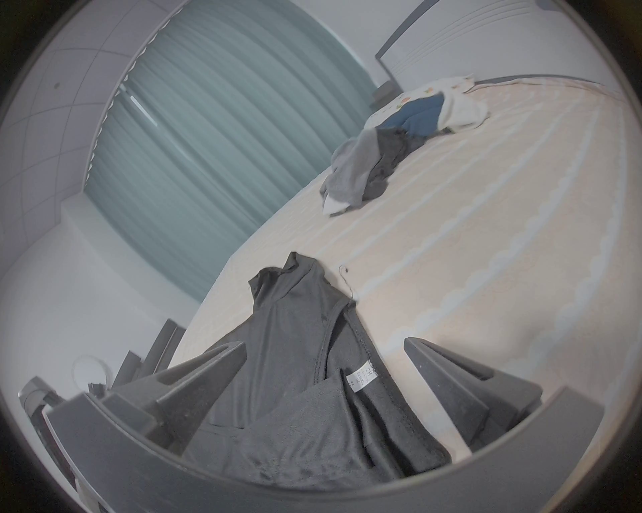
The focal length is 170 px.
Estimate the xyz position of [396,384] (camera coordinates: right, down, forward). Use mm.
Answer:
(60, 102, 112)

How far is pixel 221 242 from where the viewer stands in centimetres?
182.9

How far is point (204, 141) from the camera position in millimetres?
1242

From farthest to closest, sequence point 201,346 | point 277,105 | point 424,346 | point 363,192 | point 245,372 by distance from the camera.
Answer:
point 277,105 > point 201,346 > point 363,192 > point 245,372 > point 424,346

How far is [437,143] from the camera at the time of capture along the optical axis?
31.7 centimetres

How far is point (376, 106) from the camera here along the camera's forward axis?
1.18 m

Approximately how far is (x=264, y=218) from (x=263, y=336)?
5.236 ft

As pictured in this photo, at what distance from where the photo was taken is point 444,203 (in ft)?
0.66

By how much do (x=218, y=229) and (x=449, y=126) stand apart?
2.05 meters

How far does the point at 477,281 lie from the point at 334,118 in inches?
65.83

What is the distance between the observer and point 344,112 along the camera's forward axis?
1.24 m

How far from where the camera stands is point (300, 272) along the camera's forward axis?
324mm

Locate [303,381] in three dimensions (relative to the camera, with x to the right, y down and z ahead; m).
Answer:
(-0.020, 0.138, 0.166)

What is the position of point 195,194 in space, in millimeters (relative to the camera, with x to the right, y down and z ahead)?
(-1312, -649, 1517)

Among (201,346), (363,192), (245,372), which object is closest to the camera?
(245,372)

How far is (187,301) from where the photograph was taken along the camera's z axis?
2.19 meters

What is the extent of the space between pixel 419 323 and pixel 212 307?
868mm

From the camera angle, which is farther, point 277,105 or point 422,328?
point 277,105

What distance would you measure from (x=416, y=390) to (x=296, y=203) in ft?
3.32

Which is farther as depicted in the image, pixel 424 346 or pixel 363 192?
pixel 363 192

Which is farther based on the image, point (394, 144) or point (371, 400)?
point (394, 144)

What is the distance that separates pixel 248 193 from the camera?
1559 millimetres

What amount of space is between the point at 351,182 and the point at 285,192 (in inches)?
54.49
